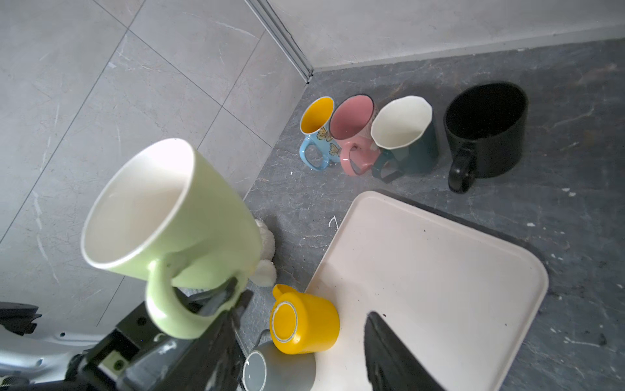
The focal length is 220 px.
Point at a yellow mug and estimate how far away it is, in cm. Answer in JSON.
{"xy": [304, 326], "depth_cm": 31.4}
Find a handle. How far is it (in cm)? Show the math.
Location: (463, 165)
Edges: (458, 192), (468, 145)
Size in pixels = √((468 - 458)² + (192 - 145)²) = 48 px
Real size ≈ 5.9 cm
Distance = focal length · real size / size in pixels = 220 · 5.9 / 48 = 27.0 cm
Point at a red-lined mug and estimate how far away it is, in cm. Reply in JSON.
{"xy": [354, 114], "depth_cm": 41.3}
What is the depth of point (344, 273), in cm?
40.2
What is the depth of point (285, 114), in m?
0.812
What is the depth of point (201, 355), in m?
0.070
